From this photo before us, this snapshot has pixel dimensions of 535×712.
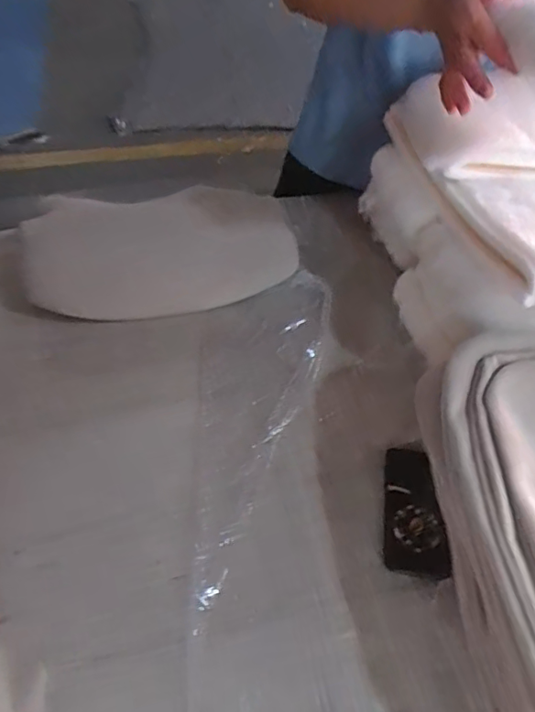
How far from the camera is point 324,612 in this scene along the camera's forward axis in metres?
0.609

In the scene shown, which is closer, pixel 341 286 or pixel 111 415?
pixel 111 415

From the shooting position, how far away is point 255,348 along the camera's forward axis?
0.822 meters

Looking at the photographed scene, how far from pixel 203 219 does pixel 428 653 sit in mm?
696

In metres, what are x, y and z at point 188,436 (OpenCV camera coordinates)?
(-0.108, 0.109, 0.721)

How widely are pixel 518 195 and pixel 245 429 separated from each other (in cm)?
51.5

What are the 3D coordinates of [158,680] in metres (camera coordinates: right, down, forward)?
(-0.115, 0.340, 0.556)

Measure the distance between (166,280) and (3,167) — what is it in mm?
1784

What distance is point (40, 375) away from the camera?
2.518 feet

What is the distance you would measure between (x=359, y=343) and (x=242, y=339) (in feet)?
0.622

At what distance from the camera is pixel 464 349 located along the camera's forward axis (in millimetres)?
665

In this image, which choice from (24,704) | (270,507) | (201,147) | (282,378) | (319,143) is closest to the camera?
(24,704)

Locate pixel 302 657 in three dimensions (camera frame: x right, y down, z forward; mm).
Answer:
(39, 331, 582)

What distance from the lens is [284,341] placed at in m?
0.838

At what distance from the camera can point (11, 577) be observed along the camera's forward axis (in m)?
0.605

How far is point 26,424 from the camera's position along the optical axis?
720 mm

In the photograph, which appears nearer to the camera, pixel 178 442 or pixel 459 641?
pixel 459 641

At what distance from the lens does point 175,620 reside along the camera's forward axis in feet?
1.946

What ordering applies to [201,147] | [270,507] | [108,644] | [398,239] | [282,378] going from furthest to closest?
[201,147], [398,239], [282,378], [270,507], [108,644]

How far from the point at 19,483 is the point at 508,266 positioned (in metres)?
0.685

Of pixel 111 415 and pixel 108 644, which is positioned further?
pixel 111 415

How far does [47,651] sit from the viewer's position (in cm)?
56.5

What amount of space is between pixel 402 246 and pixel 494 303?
0.746ft
